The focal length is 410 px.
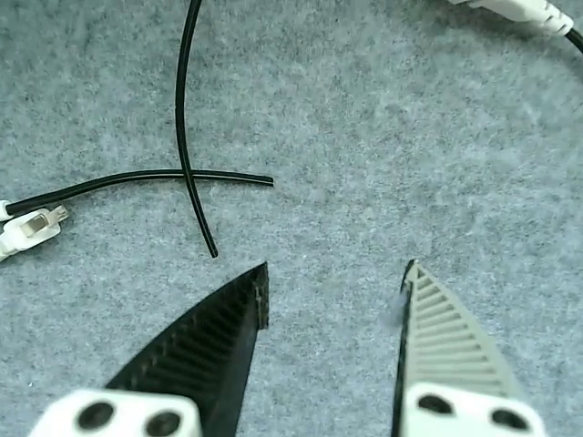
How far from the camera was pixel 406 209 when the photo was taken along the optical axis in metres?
0.202

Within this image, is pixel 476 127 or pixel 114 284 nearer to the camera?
pixel 476 127

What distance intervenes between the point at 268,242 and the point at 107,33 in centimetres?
11.7

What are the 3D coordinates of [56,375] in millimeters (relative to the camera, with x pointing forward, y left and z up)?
(238, 136, -90)

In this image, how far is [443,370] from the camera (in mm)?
85

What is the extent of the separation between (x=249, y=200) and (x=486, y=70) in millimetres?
121

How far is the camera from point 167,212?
0.664 feet

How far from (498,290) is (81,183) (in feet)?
0.704

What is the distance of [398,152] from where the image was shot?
192 mm

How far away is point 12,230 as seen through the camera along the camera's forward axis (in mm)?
185

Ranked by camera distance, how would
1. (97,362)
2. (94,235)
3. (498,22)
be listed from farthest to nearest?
(97,362)
(94,235)
(498,22)

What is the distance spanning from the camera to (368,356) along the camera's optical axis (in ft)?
0.763

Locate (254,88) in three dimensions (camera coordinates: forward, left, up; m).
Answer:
(0.182, 0.016, 0.058)

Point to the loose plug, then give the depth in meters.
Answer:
[27, 228], 0.187 meters

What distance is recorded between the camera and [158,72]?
18.0cm

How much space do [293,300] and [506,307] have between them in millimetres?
114

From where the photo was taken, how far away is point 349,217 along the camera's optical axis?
20.3cm
